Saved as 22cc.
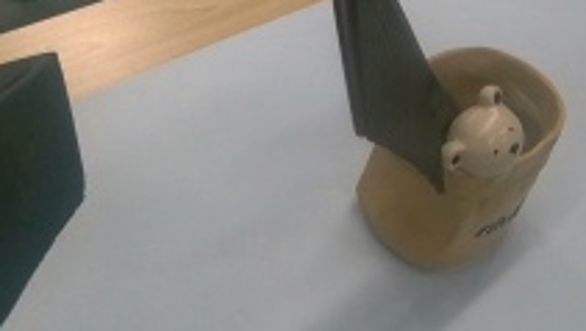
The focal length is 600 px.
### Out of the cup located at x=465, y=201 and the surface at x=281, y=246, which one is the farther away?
the surface at x=281, y=246

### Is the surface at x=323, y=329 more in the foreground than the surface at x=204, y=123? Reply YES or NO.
YES

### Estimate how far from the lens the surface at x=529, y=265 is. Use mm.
295 millimeters

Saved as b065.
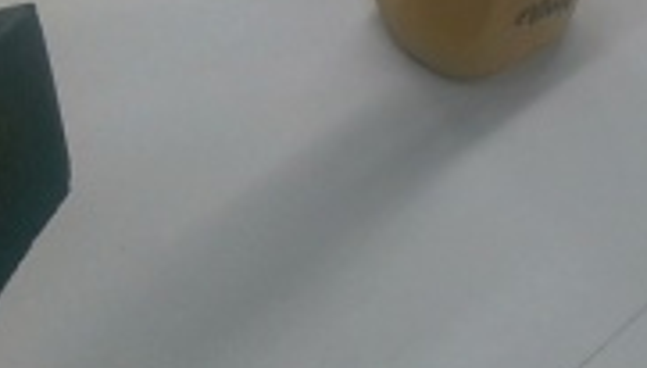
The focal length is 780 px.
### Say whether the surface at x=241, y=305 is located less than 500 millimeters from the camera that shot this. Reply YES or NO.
YES

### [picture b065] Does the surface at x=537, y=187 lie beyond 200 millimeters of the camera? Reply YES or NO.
YES

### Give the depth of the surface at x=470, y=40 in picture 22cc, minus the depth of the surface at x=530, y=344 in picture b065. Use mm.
157 millimeters

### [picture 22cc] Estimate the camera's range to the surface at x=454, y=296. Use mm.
282 millimeters

